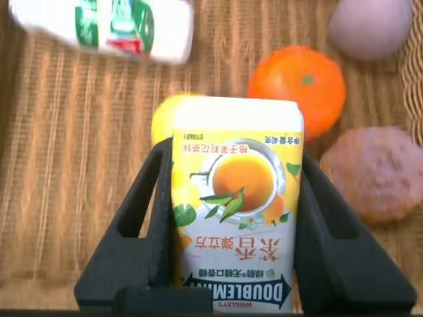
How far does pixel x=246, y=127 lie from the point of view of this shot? Looks like 9.8 cm.
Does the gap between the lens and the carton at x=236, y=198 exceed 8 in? no
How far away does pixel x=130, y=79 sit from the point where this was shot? 26.0 cm or so.
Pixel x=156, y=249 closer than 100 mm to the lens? yes
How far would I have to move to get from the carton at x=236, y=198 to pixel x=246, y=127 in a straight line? I'd say 2.5 cm.
